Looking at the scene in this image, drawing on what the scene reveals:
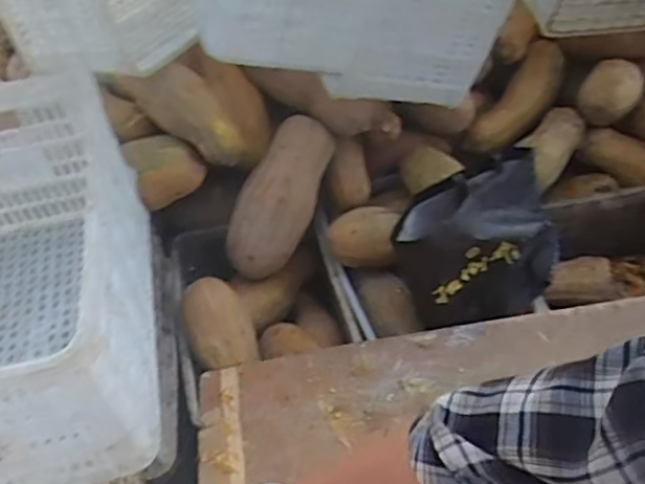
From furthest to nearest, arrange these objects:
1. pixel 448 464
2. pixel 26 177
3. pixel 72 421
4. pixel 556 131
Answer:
pixel 556 131, pixel 26 177, pixel 72 421, pixel 448 464

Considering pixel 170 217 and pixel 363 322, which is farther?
pixel 170 217

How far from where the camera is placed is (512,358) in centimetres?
119.4

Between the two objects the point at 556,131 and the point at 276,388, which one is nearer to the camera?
the point at 276,388

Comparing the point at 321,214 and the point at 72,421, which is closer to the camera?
the point at 72,421

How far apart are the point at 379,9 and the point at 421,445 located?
93.5cm

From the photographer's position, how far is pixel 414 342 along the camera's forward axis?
1.23m

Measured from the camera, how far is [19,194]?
1061 millimetres

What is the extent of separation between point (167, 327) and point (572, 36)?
1.07 meters

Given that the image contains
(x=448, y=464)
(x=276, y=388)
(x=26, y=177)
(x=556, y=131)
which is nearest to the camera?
(x=448, y=464)

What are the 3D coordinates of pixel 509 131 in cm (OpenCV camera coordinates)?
(45.7, -27.0, 149.7)

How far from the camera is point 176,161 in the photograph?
1.27m

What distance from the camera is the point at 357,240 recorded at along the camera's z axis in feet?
4.23

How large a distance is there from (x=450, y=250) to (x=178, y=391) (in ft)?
1.98

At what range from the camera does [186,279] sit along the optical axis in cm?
147.5

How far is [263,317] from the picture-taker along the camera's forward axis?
1446 millimetres

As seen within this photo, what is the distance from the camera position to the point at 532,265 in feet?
4.04

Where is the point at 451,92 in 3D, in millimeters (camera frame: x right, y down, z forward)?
(267, -308, 1265)

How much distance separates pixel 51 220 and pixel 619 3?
1219 mm

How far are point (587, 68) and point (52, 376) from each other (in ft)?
4.30

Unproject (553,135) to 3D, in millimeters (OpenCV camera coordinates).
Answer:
(505, -232, 1337)

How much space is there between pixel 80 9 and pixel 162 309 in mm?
600

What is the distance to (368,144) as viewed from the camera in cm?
136.0
